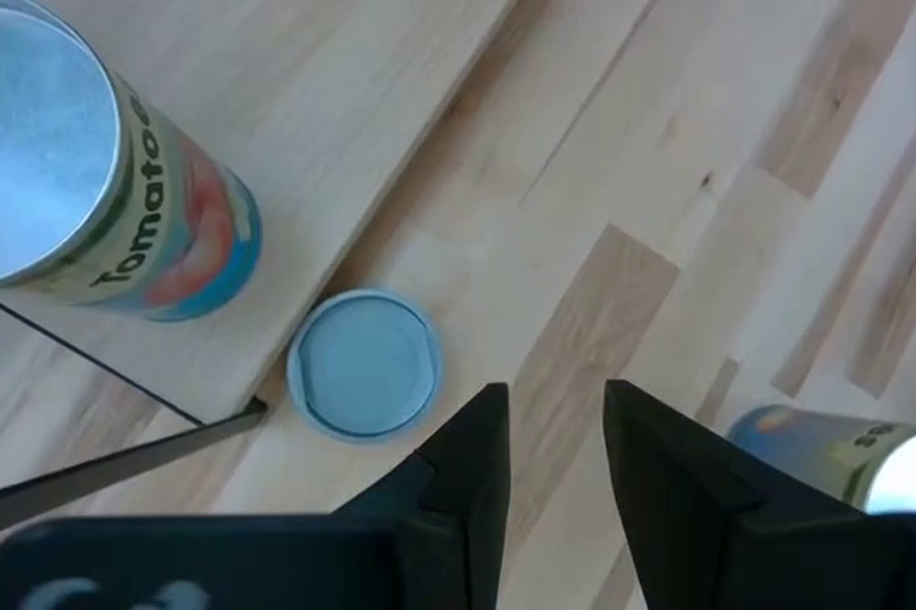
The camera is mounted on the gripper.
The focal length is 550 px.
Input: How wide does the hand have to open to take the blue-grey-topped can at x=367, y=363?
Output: 6.4 centimeters
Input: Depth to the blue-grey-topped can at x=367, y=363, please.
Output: 24.0 centimeters
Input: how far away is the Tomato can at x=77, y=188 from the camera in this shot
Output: 12.3 centimeters
